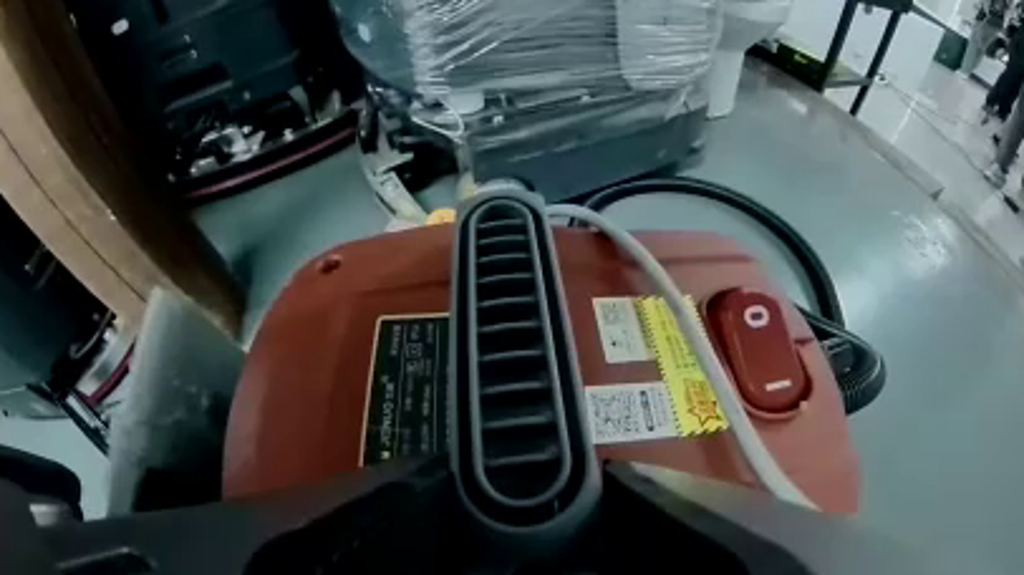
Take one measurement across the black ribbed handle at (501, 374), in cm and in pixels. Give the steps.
Actual span ≈ 3.4 cm
Edges: (447, 385), (575, 360)
Apparent span = √((575 − 447)² + (385 − 360)²) = 130 px
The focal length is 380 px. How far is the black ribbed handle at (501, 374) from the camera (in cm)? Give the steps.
Depth = focal length × actual span ÷ apparent span = 380 × 3.4 ÷ 130 = 9.9 cm
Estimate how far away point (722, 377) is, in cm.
11.8
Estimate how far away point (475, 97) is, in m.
0.546
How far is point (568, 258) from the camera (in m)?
0.146
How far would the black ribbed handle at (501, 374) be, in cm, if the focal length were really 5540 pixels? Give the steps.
Depth = focal length × actual span ÷ apparent span = 5540 × 3.4 ÷ 130 = 144.9 cm
